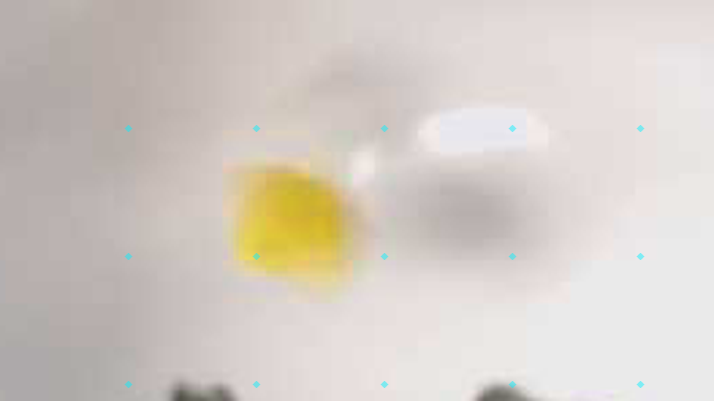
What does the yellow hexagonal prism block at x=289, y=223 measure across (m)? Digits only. 0.018
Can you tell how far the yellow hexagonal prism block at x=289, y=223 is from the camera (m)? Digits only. 0.266
